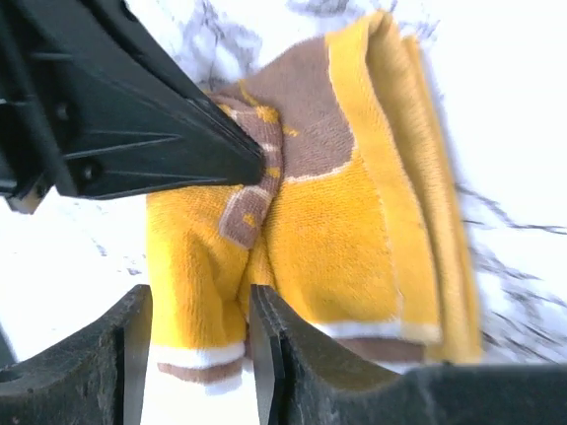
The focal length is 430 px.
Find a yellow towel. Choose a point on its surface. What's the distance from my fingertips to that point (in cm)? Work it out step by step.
Where the fingertips would meet: pixel (202, 292), depth ~ 14.9 cm
Yellow towel: pixel (342, 234), depth ~ 17.1 cm
Ahead = object depth - fingertip depth = 17.1 - 14.9 = 2.2 cm
Right of the fingertips ~ 5.5 cm
Down from the fingertips ~ -2.1 cm
Total distance = sqrt(ahead**2 + right**2 + down**2) = sqrt(2.2**2 + 5.5**2 + (-2.1)**2) = 6.3 cm
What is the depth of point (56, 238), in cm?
32.1
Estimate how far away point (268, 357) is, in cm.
10.7
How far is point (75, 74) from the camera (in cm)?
14.8
